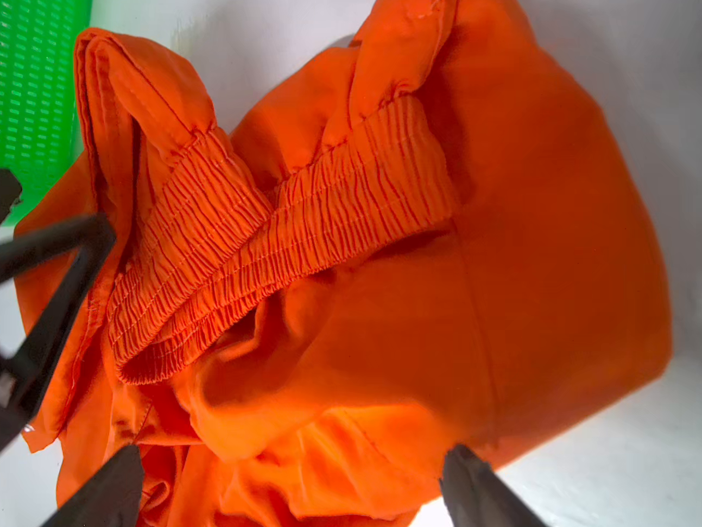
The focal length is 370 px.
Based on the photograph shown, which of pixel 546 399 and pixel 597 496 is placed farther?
pixel 597 496

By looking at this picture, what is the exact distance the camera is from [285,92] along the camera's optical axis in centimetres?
17.5

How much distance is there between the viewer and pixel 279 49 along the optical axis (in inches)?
8.08

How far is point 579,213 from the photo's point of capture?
12.6cm

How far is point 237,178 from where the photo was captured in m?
0.160

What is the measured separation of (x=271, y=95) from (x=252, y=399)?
136 mm

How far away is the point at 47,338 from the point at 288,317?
101 millimetres

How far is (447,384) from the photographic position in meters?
0.120

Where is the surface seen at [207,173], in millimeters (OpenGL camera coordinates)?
(-66, 39, -158)

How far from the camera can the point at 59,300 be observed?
0.135 metres

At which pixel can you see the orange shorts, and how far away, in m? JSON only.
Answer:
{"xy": [396, 329], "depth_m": 0.130}

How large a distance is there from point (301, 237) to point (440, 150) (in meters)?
0.066

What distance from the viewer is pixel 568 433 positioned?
0.144 metres

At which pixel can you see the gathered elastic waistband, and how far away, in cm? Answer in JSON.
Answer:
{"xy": [283, 227], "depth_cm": 16.8}

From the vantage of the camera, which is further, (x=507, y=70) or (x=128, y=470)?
(x=507, y=70)

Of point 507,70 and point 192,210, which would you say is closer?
point 507,70

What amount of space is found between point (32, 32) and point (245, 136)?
0.267 metres

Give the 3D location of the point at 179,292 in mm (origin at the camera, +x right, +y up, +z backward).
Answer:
(-85, -13, -170)

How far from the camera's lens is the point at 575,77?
0.143 m
